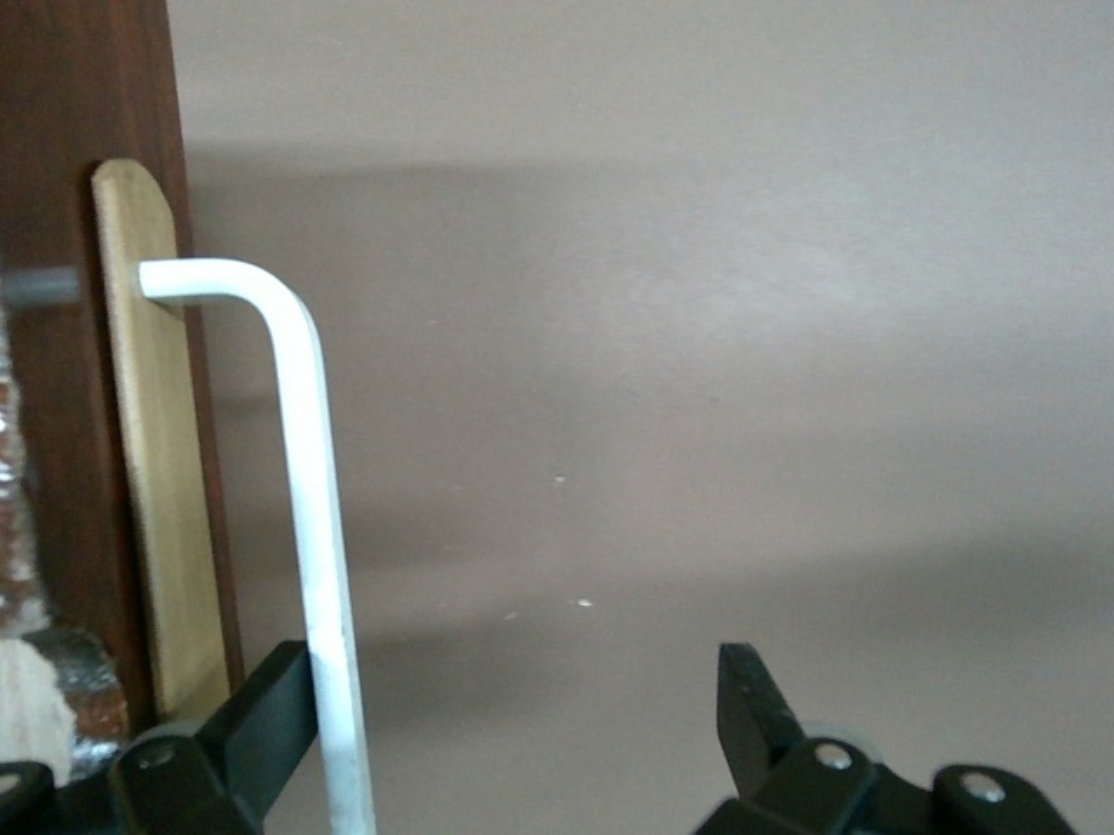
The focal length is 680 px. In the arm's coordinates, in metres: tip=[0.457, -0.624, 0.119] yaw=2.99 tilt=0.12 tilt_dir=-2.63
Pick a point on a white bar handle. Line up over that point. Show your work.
White bar handle: pixel (187, 279)
Spot straight below the gripper: (510, 566)
Gap right in the image ~ -0.066 m
Gap up in the image ~ 0.093 m
Image right, in the arm's axes = (cos(yaw), sin(yaw)) = (cos(2.99), sin(2.99)) = (-0.989, 0.151)
Image up, in the arm's axes = (-sin(yaw), cos(yaw)) = (-0.151, -0.989)
Move = gap right * image right + gap up * image up = -0.066 * (-0.989, 0.151) + 0.093 * (-0.151, -0.989) = (0.051, -0.102) m
Goal = tip + move = (0.457, -0.624) + (0.051, -0.102) = (0.508, -0.726) m
Distance to move = sqrt(0.051**2 + (-0.102)**2) = 0.114 m
Already lined up (within 0.02 m)? 0.114 >= 0.02, so no
